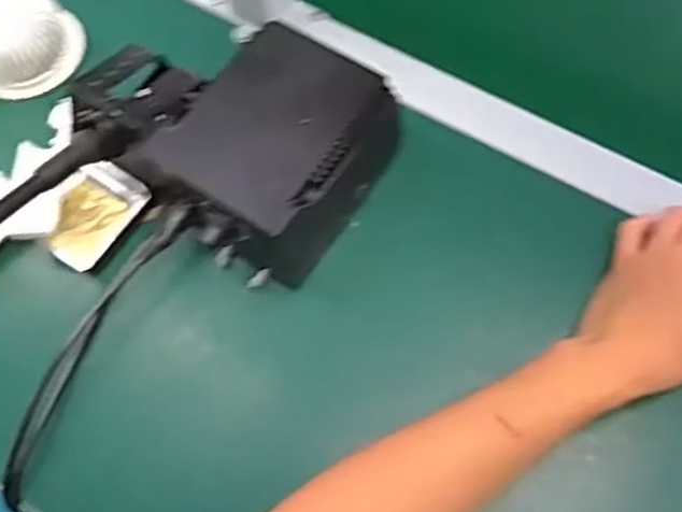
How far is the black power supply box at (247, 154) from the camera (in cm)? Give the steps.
Opposite edges: (374, 71), (225, 245)
Real size ≈ 16.4 cm
Size in the image = √((374 − 225)² + (245 − 71)²) = 229 px
Focal length ≈ 720 px
Depth = focal length × real size / size in the image = 720 × 16.4 / 229 = 51.6 cm
